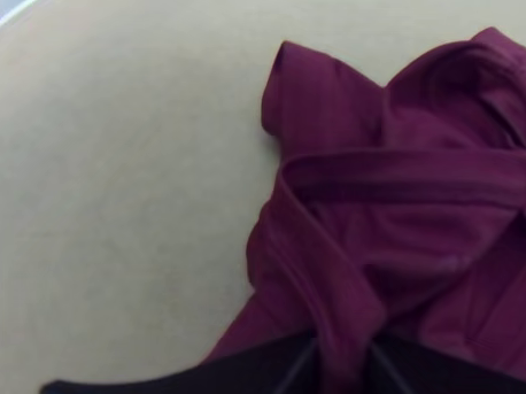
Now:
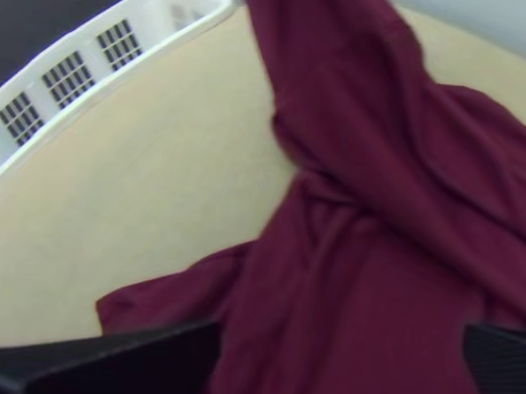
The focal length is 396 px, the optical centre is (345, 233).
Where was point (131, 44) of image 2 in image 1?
out of view
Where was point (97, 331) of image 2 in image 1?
[137, 230]
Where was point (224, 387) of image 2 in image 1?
hidden
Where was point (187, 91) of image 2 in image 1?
out of view
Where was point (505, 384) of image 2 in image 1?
on the gripper
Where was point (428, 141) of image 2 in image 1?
moved
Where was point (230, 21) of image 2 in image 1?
out of view
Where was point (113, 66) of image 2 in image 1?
out of view
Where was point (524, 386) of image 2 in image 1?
on the gripper
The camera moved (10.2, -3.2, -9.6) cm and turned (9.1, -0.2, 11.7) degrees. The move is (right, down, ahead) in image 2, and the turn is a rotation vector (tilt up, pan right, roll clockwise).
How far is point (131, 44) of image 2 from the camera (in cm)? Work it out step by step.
Same point in image 1: out of view, so can't triangulate
Depth by eye ≈ 70.3 cm
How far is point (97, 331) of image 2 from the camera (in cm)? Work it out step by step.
Same point in image 1: (137, 230)
Lens distortion: too large to triangulate
Depth by eye ≈ 24.9 cm
